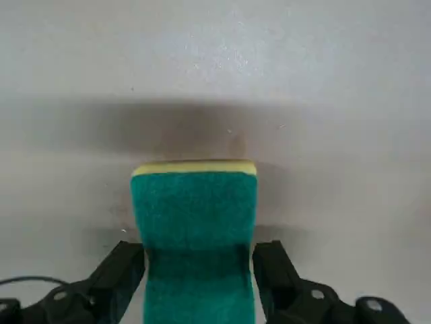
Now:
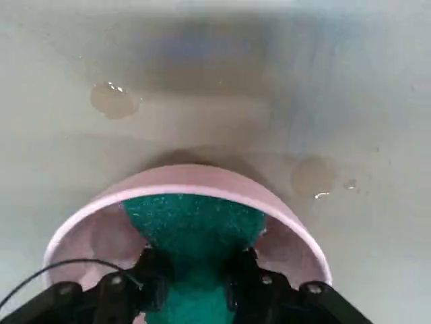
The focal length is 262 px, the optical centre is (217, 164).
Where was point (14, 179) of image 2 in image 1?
[421, 209]
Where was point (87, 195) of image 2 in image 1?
out of view
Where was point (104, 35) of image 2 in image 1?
out of view
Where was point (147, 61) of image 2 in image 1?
out of view
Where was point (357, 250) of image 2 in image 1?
out of view
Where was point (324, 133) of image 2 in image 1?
out of view
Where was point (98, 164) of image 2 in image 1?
out of view
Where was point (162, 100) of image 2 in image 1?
out of view
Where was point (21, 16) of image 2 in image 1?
out of view
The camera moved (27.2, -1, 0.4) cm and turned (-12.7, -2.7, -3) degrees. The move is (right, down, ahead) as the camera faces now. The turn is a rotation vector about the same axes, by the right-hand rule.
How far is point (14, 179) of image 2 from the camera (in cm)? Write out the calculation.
In image 1: (421, 209)
Lens distortion: small
Corrected for the turn = (421, 209) rotated by (12.7, 2.7, 3) degrees = (436, 162)
Shift in x = 436 − 14 = 422 px
Pixels from centre = 436 − 217 = 219 px
Depth = (focal length × move right − pixels from centre × move ahead) / shift = (262 × 27.2 − 219 × 0.4) / 422 = (7126.4 − 87.6) / 422 = 7038.8 / 422 = 16.7 cm
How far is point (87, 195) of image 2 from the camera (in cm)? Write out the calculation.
In image 1: out of view, so can't triangulate
Estimated depth ≈ 16.7 cm
